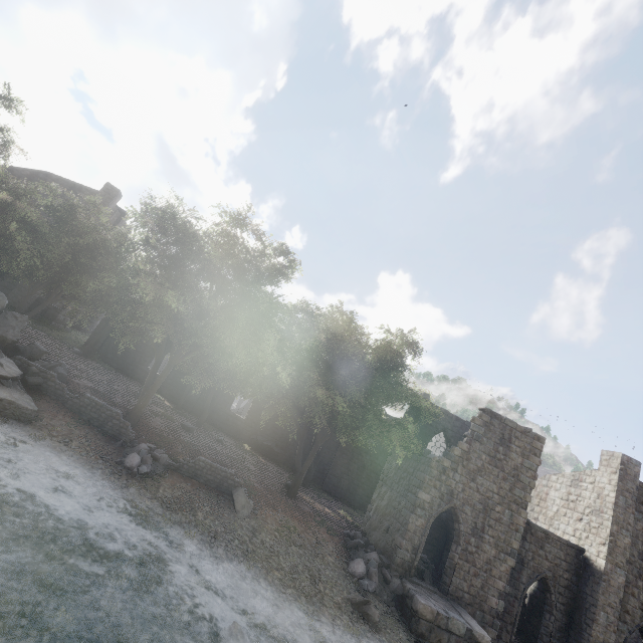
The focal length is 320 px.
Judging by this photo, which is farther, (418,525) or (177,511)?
(418,525)

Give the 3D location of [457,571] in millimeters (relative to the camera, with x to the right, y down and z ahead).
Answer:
(6934, 12716, 16375)

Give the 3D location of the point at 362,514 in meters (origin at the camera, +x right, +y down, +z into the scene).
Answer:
(3.38, 16.04, 26.67)

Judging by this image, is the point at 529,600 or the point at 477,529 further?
the point at 529,600

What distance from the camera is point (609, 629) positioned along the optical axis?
54.4 feet

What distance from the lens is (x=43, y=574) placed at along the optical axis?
762cm

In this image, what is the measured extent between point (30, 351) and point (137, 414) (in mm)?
5887

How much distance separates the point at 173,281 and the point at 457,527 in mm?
19530

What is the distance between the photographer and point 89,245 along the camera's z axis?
55.0ft

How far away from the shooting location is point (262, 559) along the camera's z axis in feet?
40.4

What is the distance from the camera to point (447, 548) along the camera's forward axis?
2067cm

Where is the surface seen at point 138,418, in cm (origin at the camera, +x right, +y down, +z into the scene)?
(-900, 476, 1579)

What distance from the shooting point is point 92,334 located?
28422 mm

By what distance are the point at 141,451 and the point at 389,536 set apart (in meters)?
13.7

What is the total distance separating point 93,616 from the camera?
732 cm

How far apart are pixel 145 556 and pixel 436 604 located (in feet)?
42.4

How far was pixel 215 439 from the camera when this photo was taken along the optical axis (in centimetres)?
2238

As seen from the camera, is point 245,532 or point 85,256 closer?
point 245,532

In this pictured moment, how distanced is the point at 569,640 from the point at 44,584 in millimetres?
24501

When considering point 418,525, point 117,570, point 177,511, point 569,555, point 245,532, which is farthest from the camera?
point 569,555

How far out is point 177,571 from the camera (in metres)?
9.68

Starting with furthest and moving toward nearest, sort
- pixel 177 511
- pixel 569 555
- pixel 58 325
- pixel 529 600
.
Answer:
pixel 58 325 → pixel 529 600 → pixel 569 555 → pixel 177 511

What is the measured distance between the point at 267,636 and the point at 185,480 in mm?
6798
